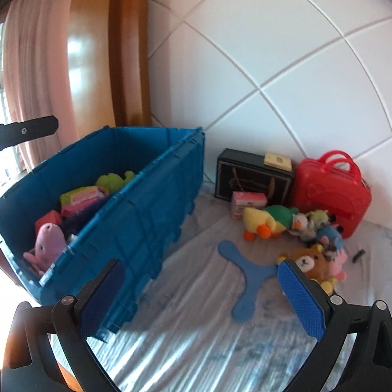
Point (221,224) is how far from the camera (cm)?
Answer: about 62.9 cm
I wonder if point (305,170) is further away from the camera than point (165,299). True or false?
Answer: true
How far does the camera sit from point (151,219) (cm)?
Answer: about 32.3 cm
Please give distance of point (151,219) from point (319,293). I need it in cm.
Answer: about 29.4 cm
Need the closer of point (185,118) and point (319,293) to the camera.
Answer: point (319,293)
